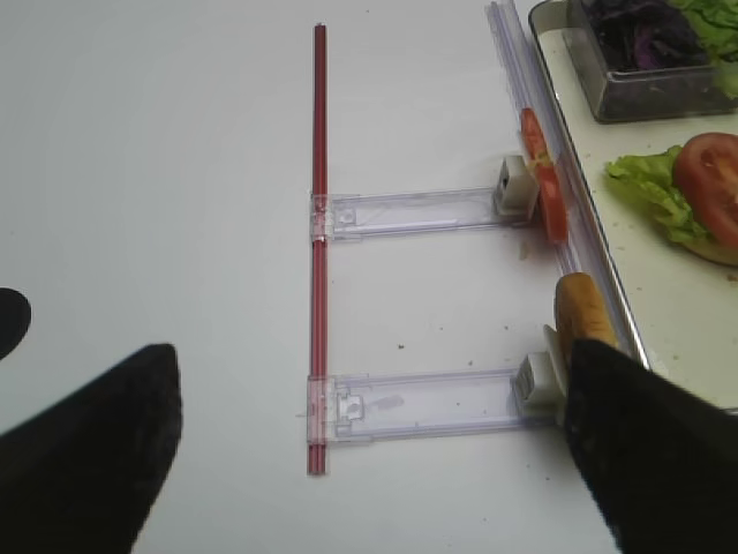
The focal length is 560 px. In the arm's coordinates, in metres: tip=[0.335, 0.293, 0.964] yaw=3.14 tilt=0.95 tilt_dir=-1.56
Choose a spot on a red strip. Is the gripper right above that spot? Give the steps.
Red strip: at (317, 231)
Where the gripper would land: (379, 519)
Gap right in the picture ≈ -0.036 m
Gap up in the picture ≈ 0.168 m
Picture right, in the arm's axes = (cos(yaw), sin(yaw)) = (cos(3.14), sin(3.14)) = (-1.000, 0.002)
Picture up, in the arm's axes = (-sin(yaw), cos(yaw)) = (-0.002, -1.000)
Move = gap right · picture right + gap up · picture up = -0.036 · (-1.000, 0.002) + 0.168 · (-0.002, -1.000) = (0.036, -0.168) m
Target = tip + move = (0.335, 0.293) + (0.036, -0.168) = (0.371, 0.125) m
Distance to move = √(0.036² + (-0.168)²) = 0.172 m
Lined up (within 0.02 m)? 0.172 ≥ 0.02, so no
